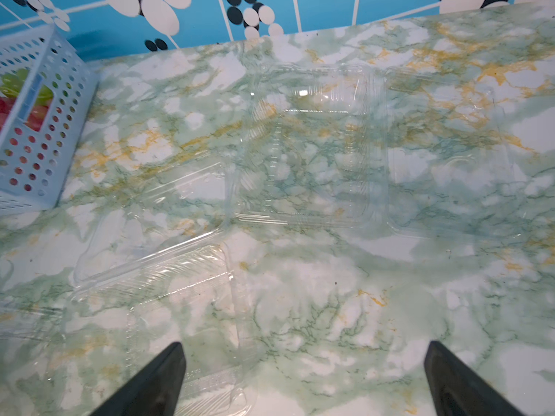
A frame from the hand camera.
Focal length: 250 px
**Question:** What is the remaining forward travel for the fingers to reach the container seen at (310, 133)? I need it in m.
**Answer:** Approximately 0.257 m.

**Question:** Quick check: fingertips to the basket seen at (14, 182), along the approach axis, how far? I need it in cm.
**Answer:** Estimated 22.8 cm.

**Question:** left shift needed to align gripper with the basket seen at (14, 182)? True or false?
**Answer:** true

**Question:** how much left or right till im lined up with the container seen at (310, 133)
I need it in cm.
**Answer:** Roughly 1.3 cm right.

